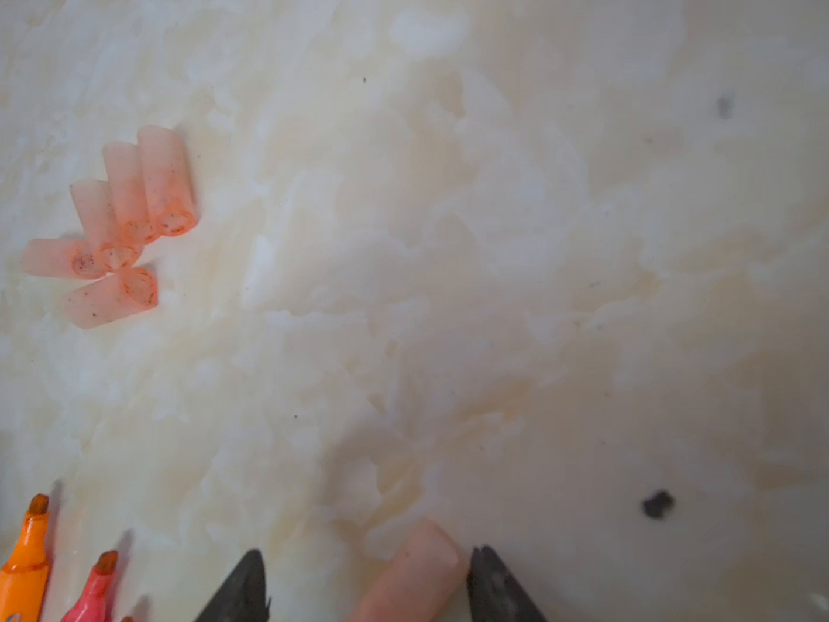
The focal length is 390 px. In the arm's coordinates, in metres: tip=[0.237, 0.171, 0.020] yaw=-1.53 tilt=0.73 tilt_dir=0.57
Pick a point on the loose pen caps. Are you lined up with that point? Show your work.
Loose pen caps: at (110, 227)
Going straight down, the gripper lands at: (384, 553)
Gap right in the image ≈ -0.107 m
Gap up in the image ≈ 0.102 m
Image right, in the arm's axes = (cos(yaw), sin(yaw)) = (cos(-1.53), sin(-1.53)) = (0.041, -0.999)
Image up, in the arm's axes = (-sin(yaw), cos(yaw)) = (0.999, 0.041)
Move = gap right × image right + gap up × image up = -0.107 × (0.041, -0.999) + 0.102 × (0.999, 0.041) = (0.098, 0.111) m
New position = tip + move = (0.237, 0.171) + (0.098, 0.111) = (0.335, 0.282) m
Distance to move = √(0.098² + 0.111²) = 0.148 m
Lined up (within 0.02 m)? 0.148 ≥ 0.02, so no
